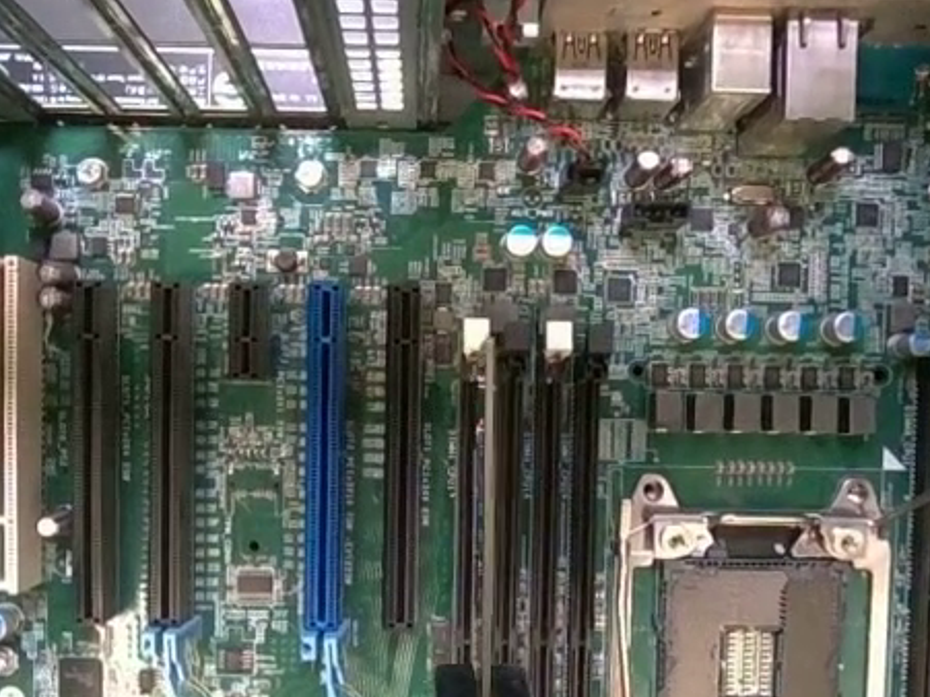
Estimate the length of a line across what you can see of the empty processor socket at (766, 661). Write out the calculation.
True size ≈ 4.8 cm
Endpoints: (664, 659), (837, 664)
Apparent size = √((837 − 664)² + (664 − 659)²) = 173 px
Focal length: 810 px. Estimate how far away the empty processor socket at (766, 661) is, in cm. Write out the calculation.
Depth = focal length × true size ÷ apparent size = 810 × 4.8 ÷ 173 = 22.5 cm
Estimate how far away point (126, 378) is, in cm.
21.8
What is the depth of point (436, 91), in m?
0.195
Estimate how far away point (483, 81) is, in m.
0.210
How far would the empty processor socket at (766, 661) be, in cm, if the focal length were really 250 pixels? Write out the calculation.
Depth = focal length × true size ÷ apparent size = 250 × 4.8 ÷ 173 = 6.9 cm
